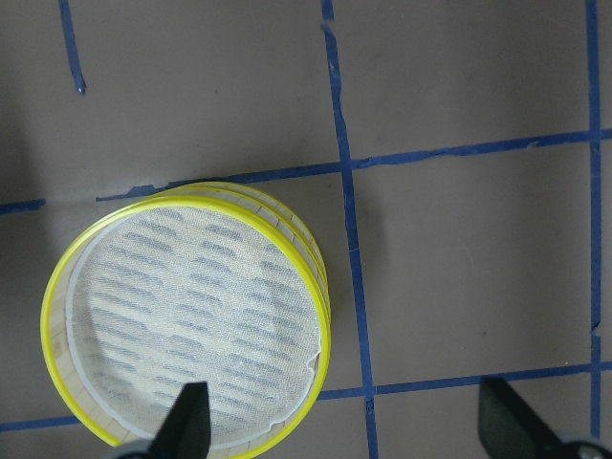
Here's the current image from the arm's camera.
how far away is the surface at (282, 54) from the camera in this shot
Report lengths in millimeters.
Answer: approx. 413 millimeters
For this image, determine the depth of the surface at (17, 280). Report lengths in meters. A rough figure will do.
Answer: approx. 0.46 meters
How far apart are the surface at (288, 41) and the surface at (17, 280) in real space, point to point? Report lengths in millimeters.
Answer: approx. 366 millimeters
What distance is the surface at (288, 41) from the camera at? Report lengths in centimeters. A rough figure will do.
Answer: approx. 41 centimeters
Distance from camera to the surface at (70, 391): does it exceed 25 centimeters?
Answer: yes
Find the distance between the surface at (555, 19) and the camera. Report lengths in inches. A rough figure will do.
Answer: approx. 16 inches
